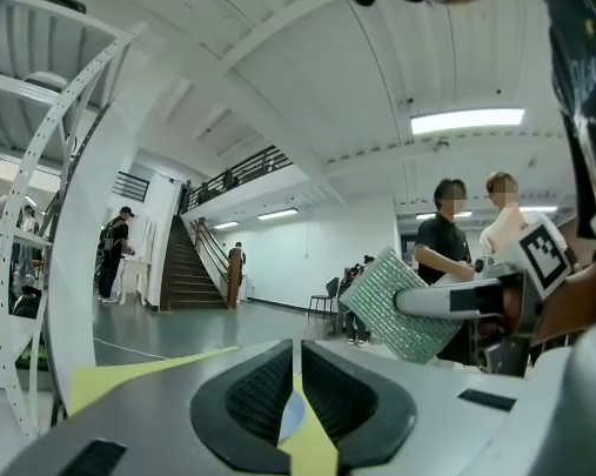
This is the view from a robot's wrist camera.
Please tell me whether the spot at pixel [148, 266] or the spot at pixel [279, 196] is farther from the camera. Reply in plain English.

For the spot at pixel [148, 266] versus the spot at pixel [279, 196], the deeper object is the spot at pixel [279, 196].

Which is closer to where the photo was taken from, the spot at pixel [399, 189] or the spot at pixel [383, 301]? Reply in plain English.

Between the spot at pixel [399, 189] and the spot at pixel [383, 301], the one that comes first in depth is the spot at pixel [383, 301].

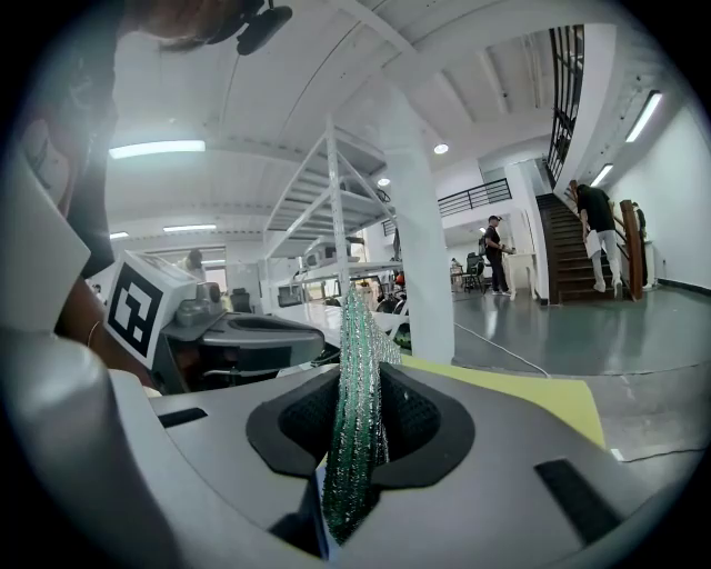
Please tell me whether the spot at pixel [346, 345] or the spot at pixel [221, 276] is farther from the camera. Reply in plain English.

For the spot at pixel [346, 345] versus the spot at pixel [221, 276], the deeper object is the spot at pixel [221, 276].

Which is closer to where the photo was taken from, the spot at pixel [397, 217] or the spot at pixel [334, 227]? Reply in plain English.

Between the spot at pixel [397, 217] and the spot at pixel [334, 227], the one that comes first in depth is the spot at pixel [334, 227].

